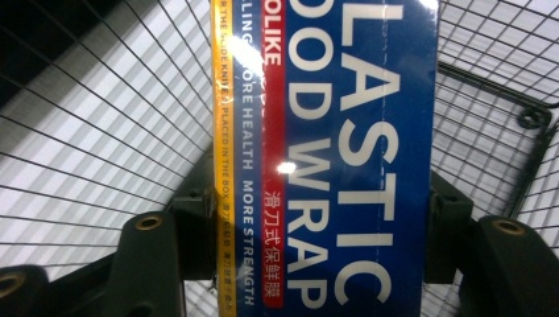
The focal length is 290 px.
- Find the box. Give the pixel, then the depth in cm.
- (x=343, y=132), 6.1 centimetres
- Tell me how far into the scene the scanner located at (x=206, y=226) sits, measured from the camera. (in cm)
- I can't tell, because I don't see any scanner.
- what is distance of the surface at (x=485, y=97) to the camera
(in cm)
- about 21.3 centimetres
